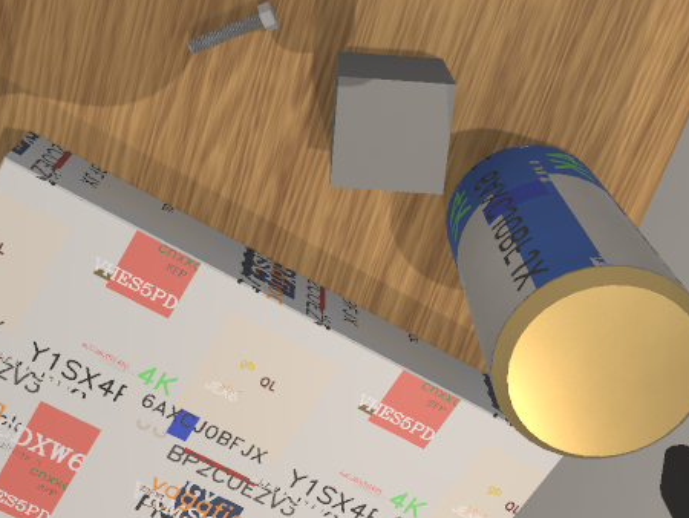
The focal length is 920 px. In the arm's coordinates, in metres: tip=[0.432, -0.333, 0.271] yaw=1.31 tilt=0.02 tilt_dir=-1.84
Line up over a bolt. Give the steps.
Bolt: at (236, 29)
Going straight down, the gripper lands at: (324, 67)
Offset right in the picture: about -0.033 m
Offset up in the picture: about 0.017 m
Picture right, in the arm's axes = (cos(yaw), sin(yaw)) = (cos(1.31), sin(1.31)) = (0.258, 0.966)
Picture up, in the arm's axes = (-sin(yaw), cos(yaw)) = (-0.966, 0.258)
Move = offset right * picture right + offset up * picture up = -0.033 * (0.258, 0.966) + 0.017 * (-0.966, 0.258) = (-0.025, -0.027) m
Target = tip + move = (0.432, -0.333) + (-0.025, -0.027) = (0.407, -0.360) m
Length of the move = sqrt((-0.025)^2 + (-0.027)^2) = 0.037 m
Lined up before moving (within 0.02 m)? 0.037 >= 0.02, so no
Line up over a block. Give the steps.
Block: at (391, 123)
Going straight down, the gripper lands at: (324, 67)
Offset right in the picture: about 0.024 m
Offset up in the picture: about -0.010 m
Picture right, in the arm's axes = (cos(yaw), sin(yaw)) = (cos(1.31), sin(1.31)) = (0.258, 0.966)
Picture up, in the arm's axes = (-sin(yaw), cos(yaw)) = (-0.966, 0.258)
Move = offset right * picture right + offset up * picture up = 0.024 * (0.258, 0.966) + (-0.010) * (-0.966, 0.258) = (0.016, 0.021) m
Target = tip + move = (0.432, -0.333) + (0.016, 0.021) = (0.448, -0.312) m
Length of the move = sqrt(0.016^2 + 0.021^2) = 0.026 m
Lined up before moving (within 0.02 m)? 0.026 >= 0.02, so no
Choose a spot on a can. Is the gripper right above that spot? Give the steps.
Can: at (574, 307)
Going straight down, the gripper lands at: (324, 67)
Offset right in the picture: about 0.072 m
Offset up in the picture: about -0.042 m
Picture right, in the arm's axes = (cos(yaw), sin(yaw)) = (cos(1.31), sin(1.31)) = (0.258, 0.966)
Picture up, in the arm's axes = (-sin(yaw), cos(yaw)) = (-0.966, 0.258)
Move = offset right * picture right + offset up * picture up = 0.072 * (0.258, 0.966) + (-0.042) * (-0.966, 0.258) = (0.059, 0.059) m
Target = tip + move = (0.432, -0.333) + (0.059, 0.059) = (0.491, -0.274) m
Length of the move = sqrt(0.059^2 + 0.059^2) = 0.083 m
Lined up (within 0.02 m)? 0.083 >= 0.02, so no
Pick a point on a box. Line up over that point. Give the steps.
Box: at (178, 390)
Going straight down, the gripper lands at: (324, 67)
Offset right in the picture: about -0.059 m
Offset up in the picture: about -0.127 m
Picture right, in the arm's axes = (cos(yaw), sin(yaw)) = (cos(1.31), sin(1.31)) = (0.258, 0.966)
Picture up, in the arm's axes = (-sin(yaw), cos(yaw)) = (-0.966, 0.258)
Move = offset right * picture right + offset up * picture up = -0.059 * (0.258, 0.966) + (-0.127) * (-0.966, 0.258) = (0.107, -0.090) m
Target = tip + move = (0.432, -0.333) + (0.107, -0.090) = (0.539, -0.423) m
Length of the move = sqrt(0.107^2 + (-0.090)^2) = 0.140 m
Lined up before moving (within 0.02 m)? 0.140 >= 0.02, so no
